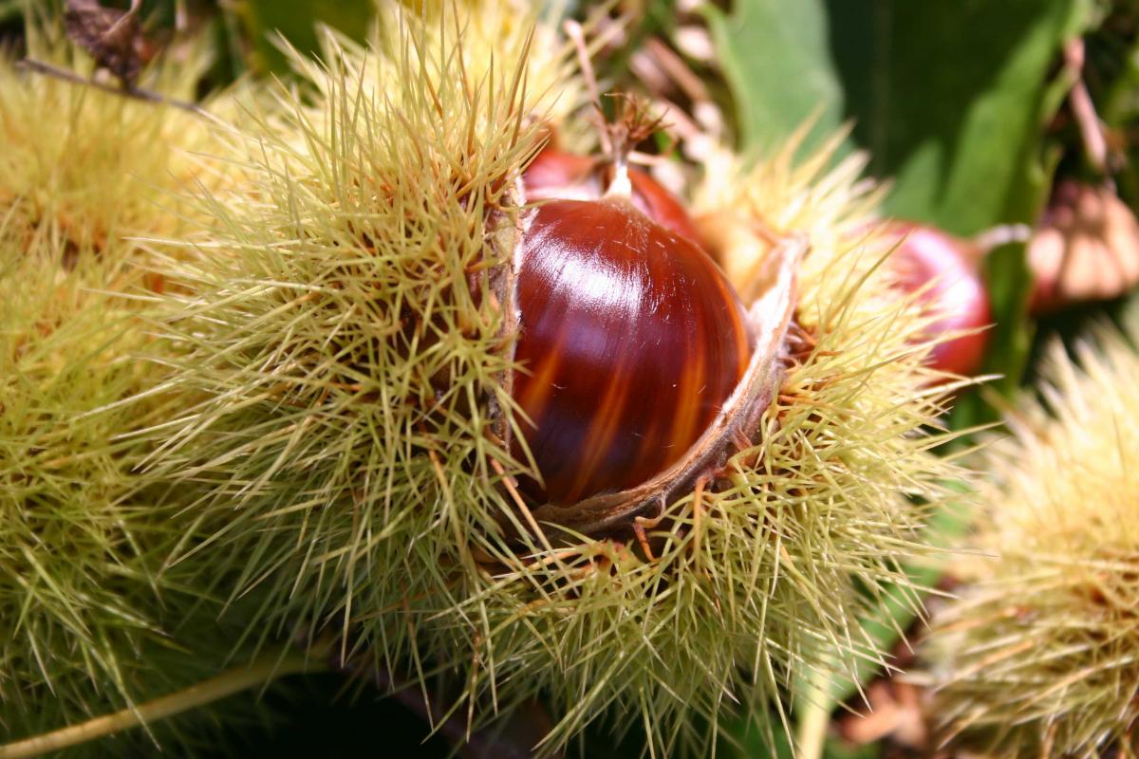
Q1. Is the chestnut located at (631,347) less than 0.04 m away from where the picture was taken? Reply YES or NO.
A1. NO

Q2. Report the point-to-point distance between the chestnut located at (631,347) and pixel (49,325). Give it in metres. Number only.
A2. 0.051

Q3. What is the direct line distance between pixel (6,386) and pixel (559,304) (metres)? Number only.
A3. 0.046

